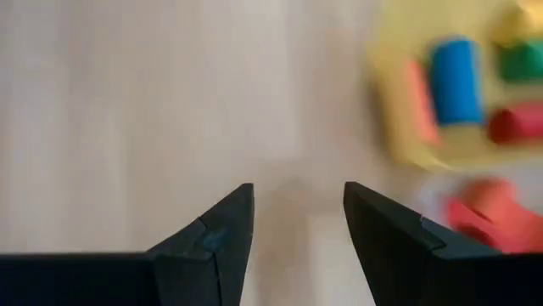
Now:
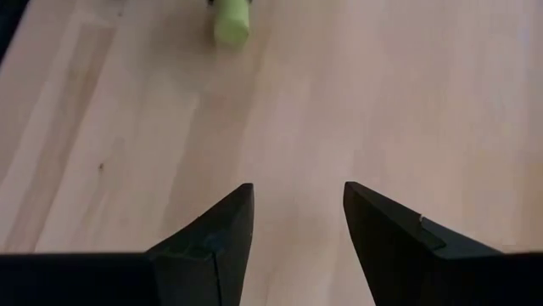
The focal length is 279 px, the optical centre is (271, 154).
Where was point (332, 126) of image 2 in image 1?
[92, 95]
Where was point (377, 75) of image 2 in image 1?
[126, 27]
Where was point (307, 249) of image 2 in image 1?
[96, 223]
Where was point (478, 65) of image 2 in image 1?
out of view
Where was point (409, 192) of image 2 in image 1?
[183, 134]
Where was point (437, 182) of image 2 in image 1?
[209, 114]
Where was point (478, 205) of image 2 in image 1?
[255, 123]
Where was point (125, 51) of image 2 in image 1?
out of view
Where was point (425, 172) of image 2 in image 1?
[195, 109]
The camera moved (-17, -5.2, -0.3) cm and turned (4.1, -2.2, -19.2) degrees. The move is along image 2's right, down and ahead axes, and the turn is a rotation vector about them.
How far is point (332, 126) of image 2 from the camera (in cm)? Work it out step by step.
Match in image 1: (92, 95)
Lens distortion: small
Corrected for the turn = (92, 95) rotated by (-4.1, 2.2, 19.2) degrees = (134, 65)
Shift in x = 134 - 332 = -198 px
Pixels from centre = 134 - 271 = -137 px
Depth = (focal length × move right - pixels from centre × move ahead) / shift = (279 × (-17) - (-137) × (-0.3)) / (-198) = (-4743 - 41.1) / (-198) = -4784.1 / (-198) = 24.2 cm
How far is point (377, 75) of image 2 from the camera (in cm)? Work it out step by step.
Match in image 1: (126, 27)
Lens distortion: small
Corrected for the turn = (126, 27) rotated by (-4.1, 2.2, 19.2) degrees = (188, 15)
Shift in x = 188 - 377 = -189 px
Pixels from centre = 188 - 271 = -83 px
Depth = (focal length × move right - pixels from centre × move ahead) / shift = (279 × (-17) - (-83) × (-0.3)) / (-189) = (-4743 - 24.9) / (-189) = -4767.9 / (-189) = 25.2 cm
